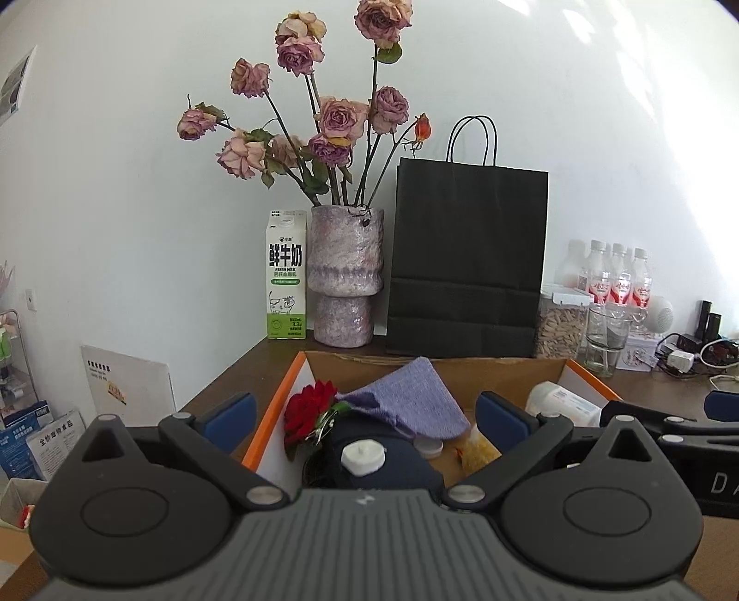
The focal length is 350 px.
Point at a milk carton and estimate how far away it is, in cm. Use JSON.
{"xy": [286, 228], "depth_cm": 58.6}
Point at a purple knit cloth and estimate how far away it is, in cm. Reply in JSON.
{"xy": [411, 399], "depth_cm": 35.3}
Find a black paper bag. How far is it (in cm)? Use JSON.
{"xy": [470, 226], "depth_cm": 53.4}
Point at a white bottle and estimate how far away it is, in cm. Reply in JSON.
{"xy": [619, 270], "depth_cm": 56.5}
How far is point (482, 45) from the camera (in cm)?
53.0
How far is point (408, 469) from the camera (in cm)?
21.5
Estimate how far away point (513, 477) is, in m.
0.06
